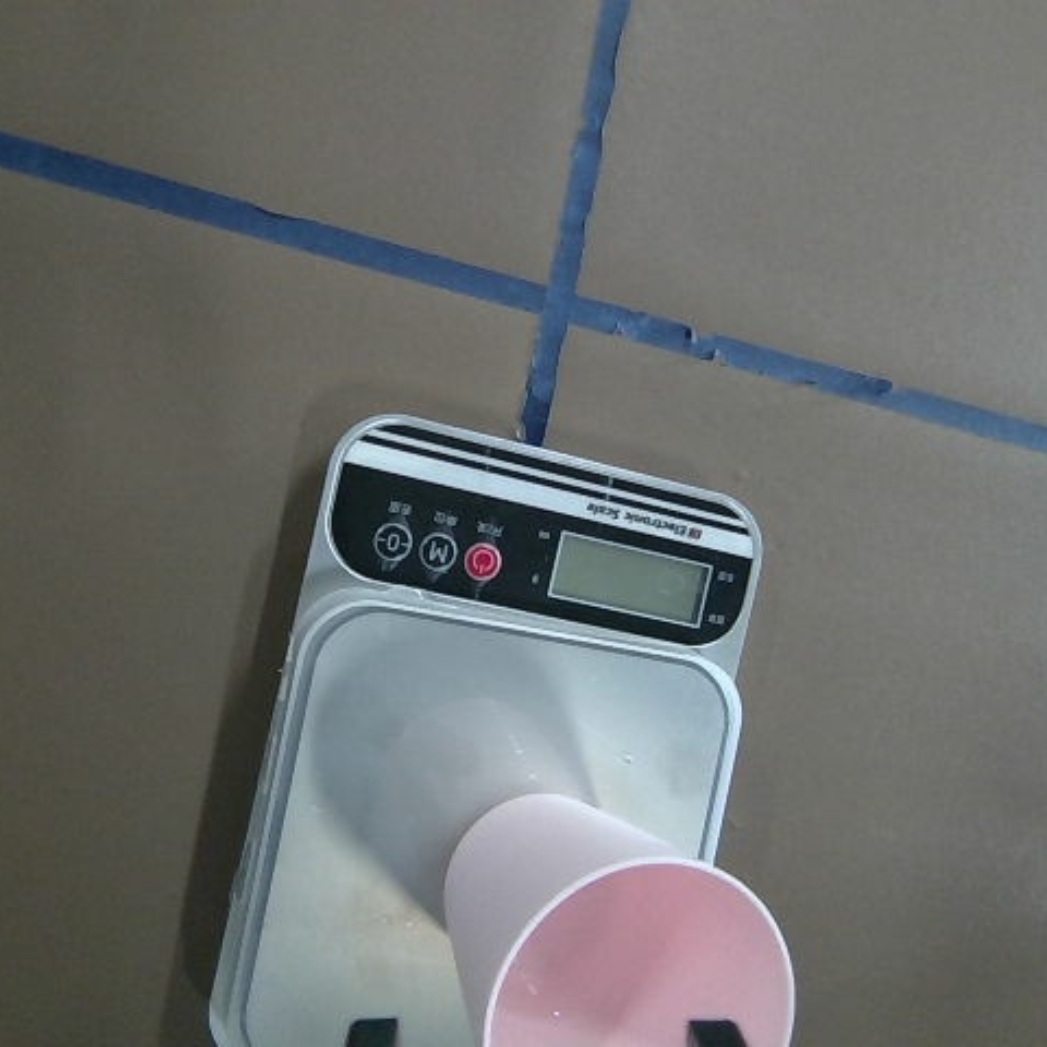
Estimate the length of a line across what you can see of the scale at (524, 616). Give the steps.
Real size ~ 14.8 cm
Edges: (273, 722), (720, 823)
Size in the image = sqrt((720 - 273)**2 + (823 - 722)**2) = 458 px
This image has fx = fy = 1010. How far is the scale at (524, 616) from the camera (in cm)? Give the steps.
Depth = focal length * real size / size in the image = 1010 * 14.8 / 458 = 32.6 cm
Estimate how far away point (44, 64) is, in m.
0.297
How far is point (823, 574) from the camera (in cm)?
37.3
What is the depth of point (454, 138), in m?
0.328
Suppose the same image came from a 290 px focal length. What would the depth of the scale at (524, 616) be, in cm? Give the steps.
Depth = focal length * real size / size in the image = 290 * 14.8 / 458 = 9.4 cm
